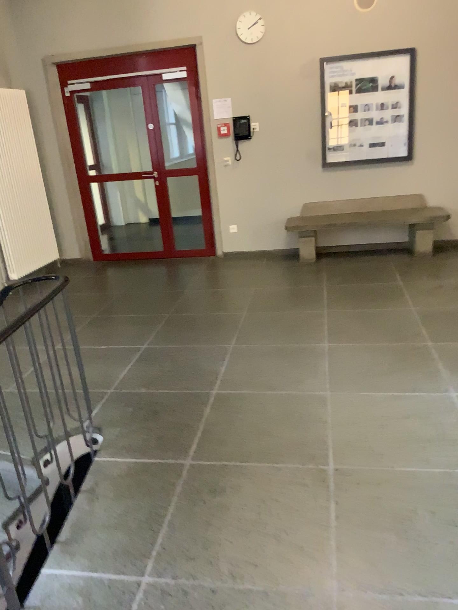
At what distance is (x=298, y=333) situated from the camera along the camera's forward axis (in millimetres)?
3791

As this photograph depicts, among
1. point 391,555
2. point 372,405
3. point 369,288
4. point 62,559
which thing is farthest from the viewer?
point 369,288

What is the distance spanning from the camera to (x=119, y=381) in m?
3.34

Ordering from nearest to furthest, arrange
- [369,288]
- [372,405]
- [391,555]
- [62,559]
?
[391,555], [62,559], [372,405], [369,288]

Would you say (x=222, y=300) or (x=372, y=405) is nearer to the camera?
(x=372, y=405)

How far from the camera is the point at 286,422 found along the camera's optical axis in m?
2.73

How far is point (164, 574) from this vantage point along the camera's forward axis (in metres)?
1.87

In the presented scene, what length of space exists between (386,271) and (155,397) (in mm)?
2805

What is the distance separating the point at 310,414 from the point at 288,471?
50 cm

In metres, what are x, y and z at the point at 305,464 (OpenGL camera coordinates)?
(0.36, -0.78, -2.38)

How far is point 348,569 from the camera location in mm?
1820

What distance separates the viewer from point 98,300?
4.97 m

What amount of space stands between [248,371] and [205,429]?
66cm

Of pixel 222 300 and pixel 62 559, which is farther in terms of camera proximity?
pixel 222 300

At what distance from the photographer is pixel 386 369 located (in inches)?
125

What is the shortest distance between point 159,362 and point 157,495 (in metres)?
1.36

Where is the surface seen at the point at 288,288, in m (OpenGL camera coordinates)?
(0.57, 0.09, -4.77)

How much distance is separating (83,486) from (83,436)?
9.6 inches

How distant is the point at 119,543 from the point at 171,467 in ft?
1.60

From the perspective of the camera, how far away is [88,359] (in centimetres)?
369

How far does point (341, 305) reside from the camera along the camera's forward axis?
13.9 ft

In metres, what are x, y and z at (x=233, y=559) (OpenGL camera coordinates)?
(0.02, -0.99, -1.91)
